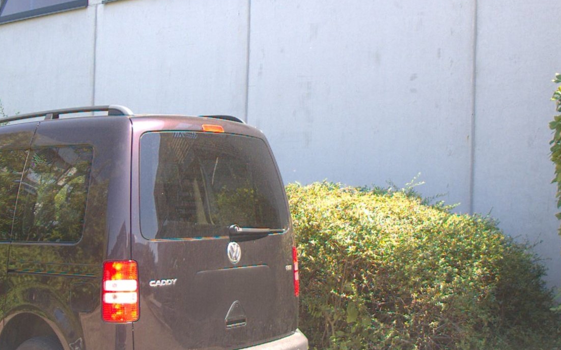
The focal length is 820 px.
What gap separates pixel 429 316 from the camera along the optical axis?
5.70m

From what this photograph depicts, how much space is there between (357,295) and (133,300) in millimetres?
2072

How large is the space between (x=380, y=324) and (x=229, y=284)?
1.62 metres

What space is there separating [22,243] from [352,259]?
239cm

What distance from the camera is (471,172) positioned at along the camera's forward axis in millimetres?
8125

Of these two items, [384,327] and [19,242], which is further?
[384,327]

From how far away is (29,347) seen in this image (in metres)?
4.67

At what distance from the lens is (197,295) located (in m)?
4.44

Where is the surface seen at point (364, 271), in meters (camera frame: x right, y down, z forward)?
(0.59, 0.65, 5.92)

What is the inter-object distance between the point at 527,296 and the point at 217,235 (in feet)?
10.9

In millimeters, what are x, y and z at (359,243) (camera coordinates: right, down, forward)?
(549, 460, 5864)

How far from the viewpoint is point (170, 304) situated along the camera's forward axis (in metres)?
4.25

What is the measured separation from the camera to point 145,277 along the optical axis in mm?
4229

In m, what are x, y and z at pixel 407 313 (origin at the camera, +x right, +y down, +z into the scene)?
(0.89, 0.93, 5.91)

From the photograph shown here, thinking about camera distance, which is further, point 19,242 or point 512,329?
point 512,329

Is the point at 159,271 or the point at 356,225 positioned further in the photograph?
the point at 356,225

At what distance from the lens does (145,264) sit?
4285 millimetres

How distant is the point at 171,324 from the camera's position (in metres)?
4.21

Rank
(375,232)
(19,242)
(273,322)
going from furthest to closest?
1. (375,232)
2. (273,322)
3. (19,242)

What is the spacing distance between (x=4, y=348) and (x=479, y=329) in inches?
122

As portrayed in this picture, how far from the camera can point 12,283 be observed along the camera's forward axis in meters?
4.58

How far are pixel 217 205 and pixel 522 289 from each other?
2722mm

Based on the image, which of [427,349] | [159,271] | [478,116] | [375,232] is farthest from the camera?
[478,116]
